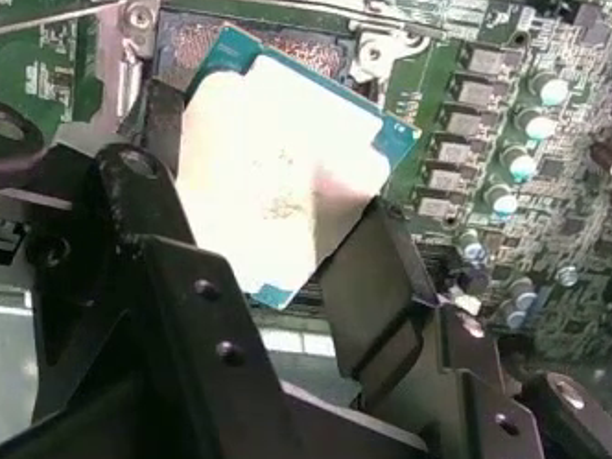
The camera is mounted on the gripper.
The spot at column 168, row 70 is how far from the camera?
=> approximately 22 cm
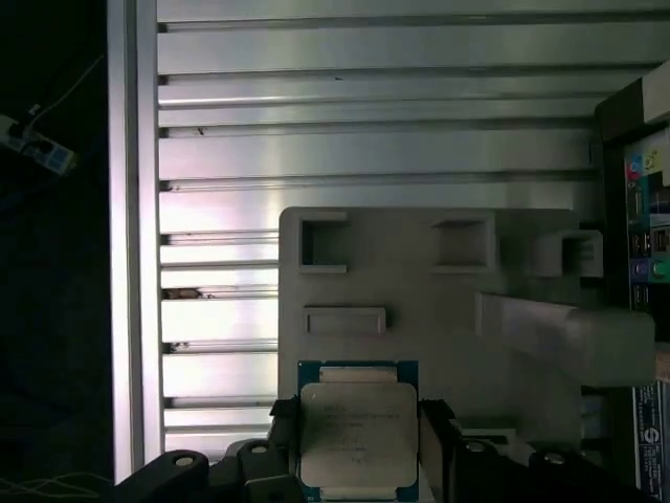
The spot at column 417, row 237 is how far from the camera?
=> approximately 30 cm
